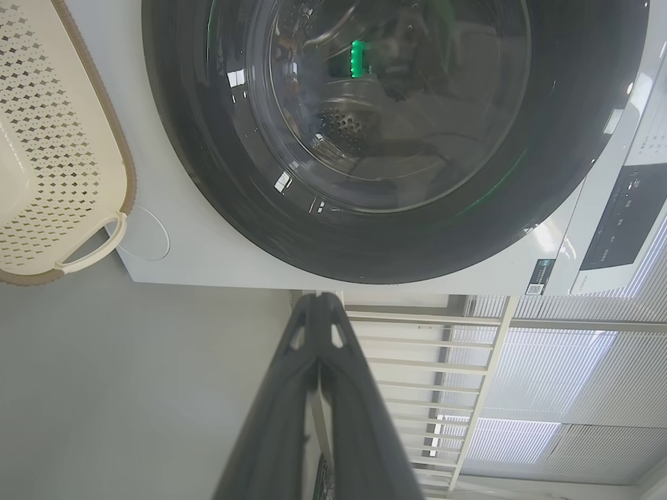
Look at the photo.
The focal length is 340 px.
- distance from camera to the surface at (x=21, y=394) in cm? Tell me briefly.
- The depth is 39.6 centimetres.
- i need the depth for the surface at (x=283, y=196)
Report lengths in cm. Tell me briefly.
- Somewhere near 40.4 centimetres.
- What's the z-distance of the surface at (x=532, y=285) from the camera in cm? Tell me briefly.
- Roughly 47.0 centimetres.
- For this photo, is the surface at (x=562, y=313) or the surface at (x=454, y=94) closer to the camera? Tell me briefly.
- It's the surface at (x=454, y=94).
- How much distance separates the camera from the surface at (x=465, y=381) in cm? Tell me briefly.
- Its depth is about 158.4 centimetres.
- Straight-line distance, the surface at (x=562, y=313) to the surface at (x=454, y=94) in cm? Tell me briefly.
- They're about 143.0 centimetres apart.
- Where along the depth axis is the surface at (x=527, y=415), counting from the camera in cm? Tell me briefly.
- It's about 178.2 centimetres away.
